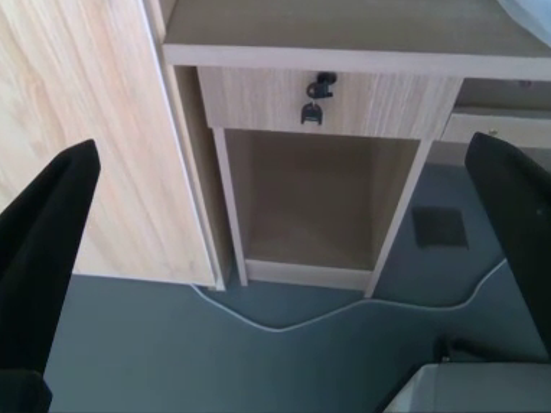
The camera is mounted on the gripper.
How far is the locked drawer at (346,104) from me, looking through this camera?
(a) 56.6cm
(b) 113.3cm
(a)
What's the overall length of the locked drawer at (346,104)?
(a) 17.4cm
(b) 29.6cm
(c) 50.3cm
(b)
